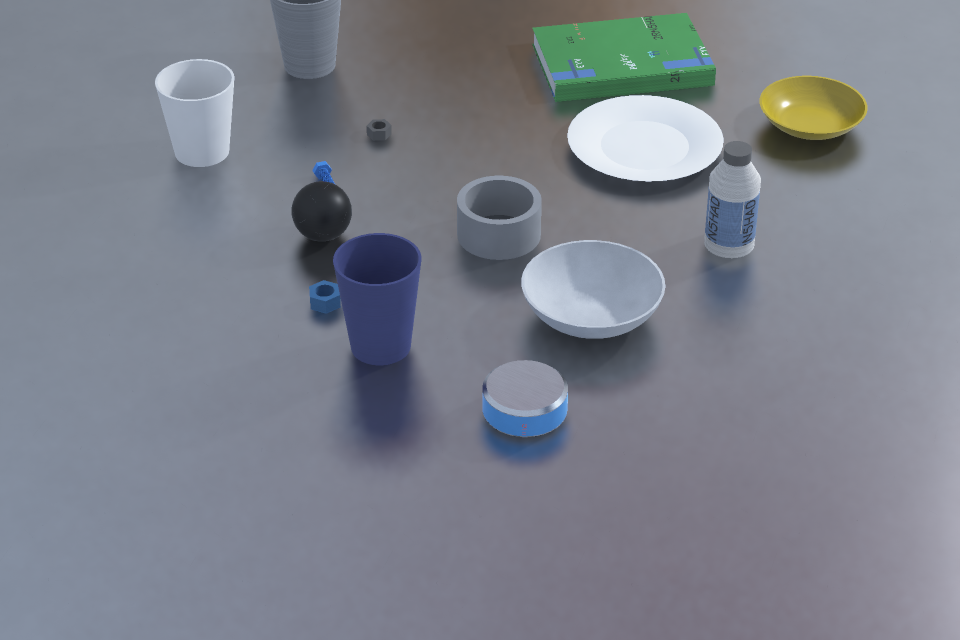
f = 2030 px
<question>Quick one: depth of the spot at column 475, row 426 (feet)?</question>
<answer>6.6</answer>
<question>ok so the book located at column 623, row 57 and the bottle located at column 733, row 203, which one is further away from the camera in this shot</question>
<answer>book</answer>
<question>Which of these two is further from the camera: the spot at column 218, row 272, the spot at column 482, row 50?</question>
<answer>spot at column 482, row 50</answer>
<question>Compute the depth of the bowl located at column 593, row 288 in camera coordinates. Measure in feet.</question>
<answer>7.2</answer>
